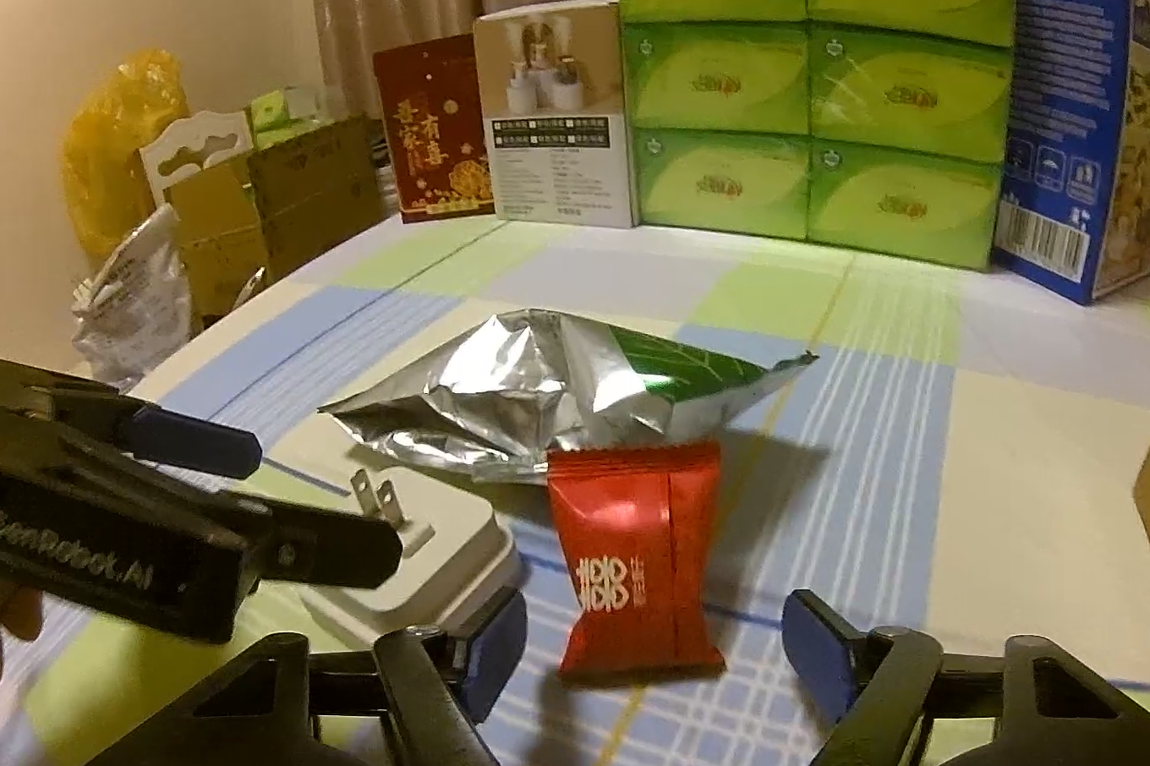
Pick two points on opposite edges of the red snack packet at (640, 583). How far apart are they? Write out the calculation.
True size ~ 6.2 cm
Endpoints: (632, 449), (646, 670)
Size in the image = sqrt((646 - 632)**2 + (670 - 449)**2) = 221 px
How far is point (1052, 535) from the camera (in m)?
0.201
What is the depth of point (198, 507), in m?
0.098
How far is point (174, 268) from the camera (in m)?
0.843
